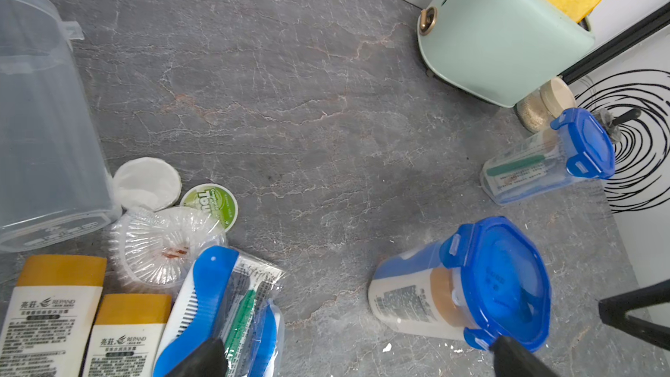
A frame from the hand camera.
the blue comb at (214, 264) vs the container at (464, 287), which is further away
The blue comb
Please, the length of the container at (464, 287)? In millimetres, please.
153 mm
